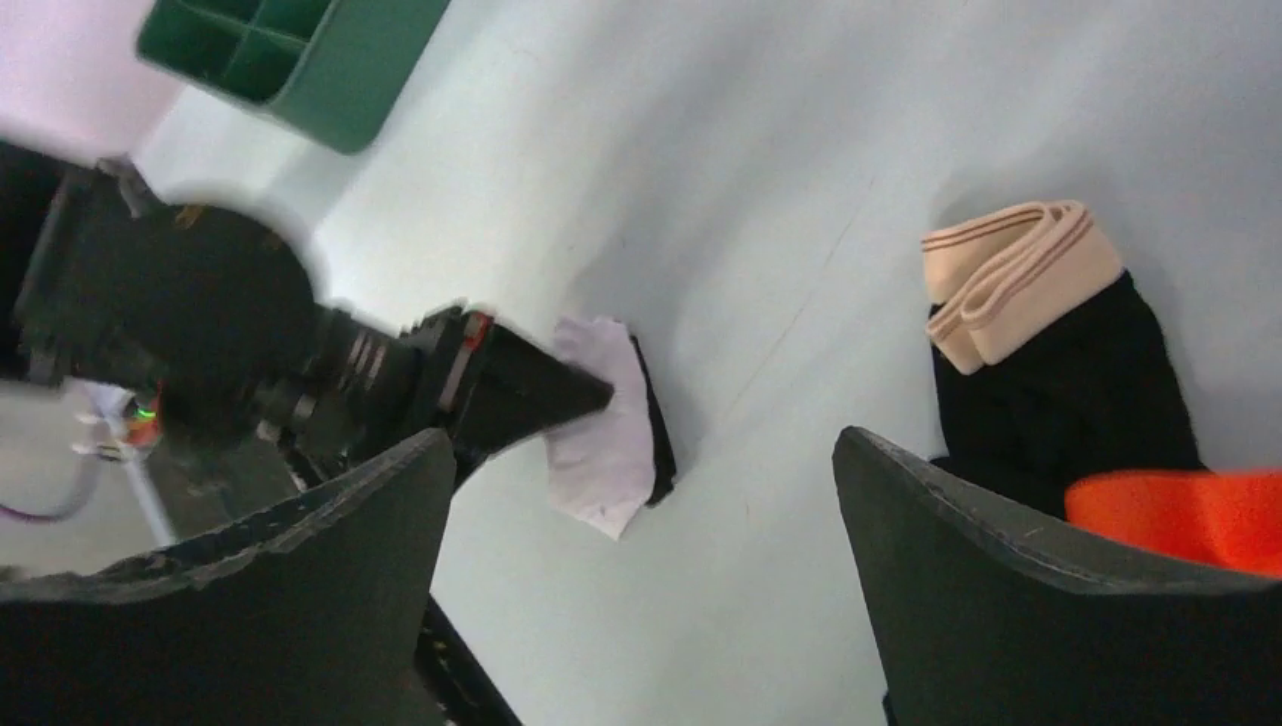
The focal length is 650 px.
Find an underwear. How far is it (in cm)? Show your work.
Pixel: (605, 439)
Edge pixels: (598, 318), (618, 538)
Apparent size = sqrt((618 - 598)^2 + (538 - 318)^2) = 221 px
Real size ≈ 12.9 cm
Depth = focal length * real size / apparent size = 650 * 12.9 / 221 = 37.9 cm
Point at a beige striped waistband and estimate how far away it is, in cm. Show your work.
Pixel: (1006, 265)
Edge pixels: (972, 220), (1045, 325)
Apparent size = sqrt((1045 - 972)^2 + (325 - 220)^2) = 128 px
Real size ≈ 5.9 cm
Depth = focal length * real size / apparent size = 650 * 5.9 / 128 = 30.0 cm
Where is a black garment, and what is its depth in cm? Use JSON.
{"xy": [1059, 394], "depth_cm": 26.8}
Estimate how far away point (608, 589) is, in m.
0.358
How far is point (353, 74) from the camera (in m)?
0.480
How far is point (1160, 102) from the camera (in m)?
0.304
